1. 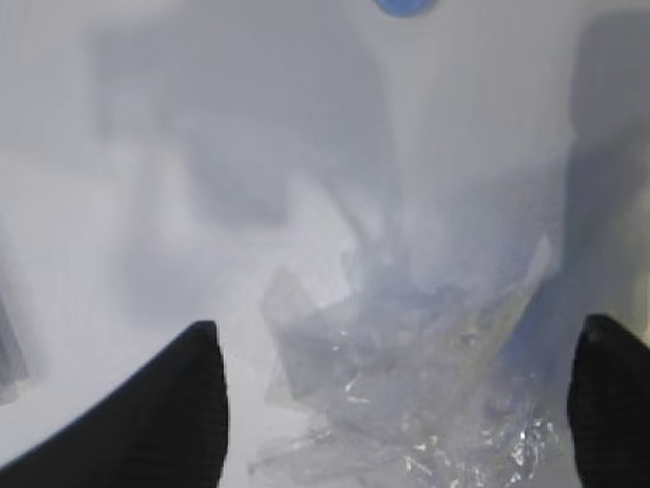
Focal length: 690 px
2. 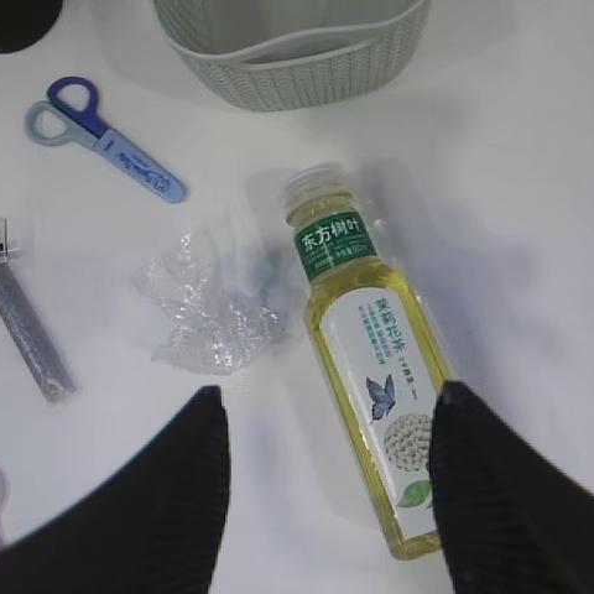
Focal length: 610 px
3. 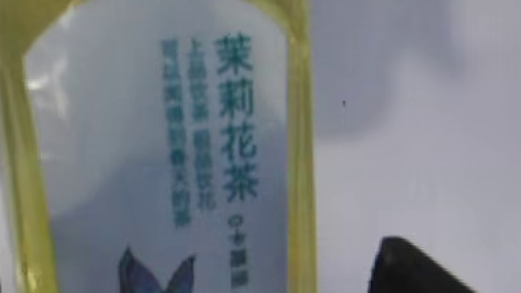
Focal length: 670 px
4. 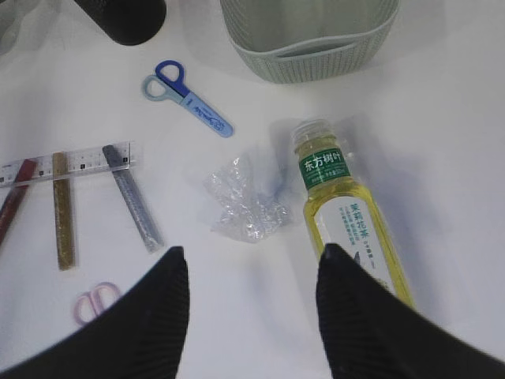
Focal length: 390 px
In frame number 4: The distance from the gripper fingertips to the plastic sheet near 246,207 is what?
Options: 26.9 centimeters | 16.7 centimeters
26.9 centimeters
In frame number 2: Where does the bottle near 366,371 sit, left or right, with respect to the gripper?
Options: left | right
right
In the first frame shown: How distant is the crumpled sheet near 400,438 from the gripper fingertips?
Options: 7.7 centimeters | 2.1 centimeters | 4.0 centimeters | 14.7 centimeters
7.7 centimeters
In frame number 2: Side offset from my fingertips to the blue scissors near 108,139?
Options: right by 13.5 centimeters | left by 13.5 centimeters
left by 13.5 centimeters
